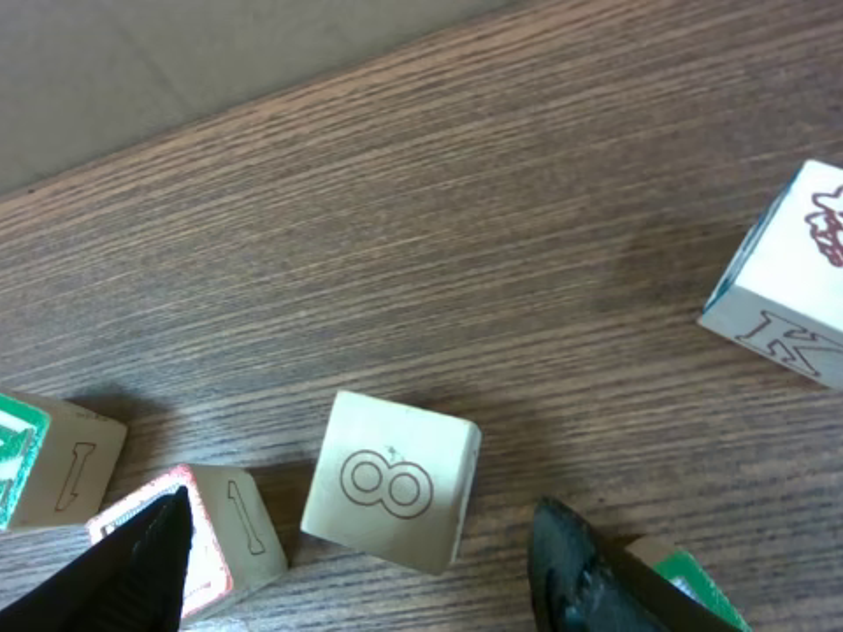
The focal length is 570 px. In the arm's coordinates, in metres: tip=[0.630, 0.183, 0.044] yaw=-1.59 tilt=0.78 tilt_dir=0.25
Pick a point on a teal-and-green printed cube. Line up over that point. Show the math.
Teal-and-green printed cube: at (23, 473)
Spot straight below the gripper: (386, 519)
Gap right in the image ~ -0.094 m
Gap up in the image ~ 0.009 m
Image right, in the arm's axes = (cos(yaw), sin(yaw)) = (cos(-1.59), sin(-1.59)) = (-0.019, -1.000)
Image up, in the arm's axes = (-sin(yaw), cos(yaw)) = (1.000, -0.019)
Move = gap right * image right + gap up * image up = -0.094 * (-0.019, -1.000) + 0.009 * (1.000, -0.019) = (0.011, 0.094) m
Goal = tip + move = (0.630, 0.183) + (0.011, 0.094) = (0.641, 0.277) m
Distance to move = sqrt(0.011**2 + 0.094**2) = 0.095 m
Already lined up (within 0.02 m)? 0.095 >= 0.02, so no
